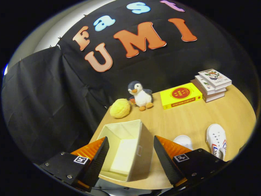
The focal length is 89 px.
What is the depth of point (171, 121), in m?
0.422
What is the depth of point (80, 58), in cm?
83.7
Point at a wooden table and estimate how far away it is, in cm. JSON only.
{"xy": [197, 117], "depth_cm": 34.5}
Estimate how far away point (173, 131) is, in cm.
36.5
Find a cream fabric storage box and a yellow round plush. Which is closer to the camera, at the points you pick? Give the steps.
Cream fabric storage box: pixel (140, 148), depth: about 23.9 cm
Yellow round plush: pixel (120, 108), depth: about 61.9 cm
Comparison: 23.9 < 61.9
Closer to the camera: cream fabric storage box
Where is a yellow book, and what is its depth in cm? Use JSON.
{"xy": [181, 95], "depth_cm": 49.5}
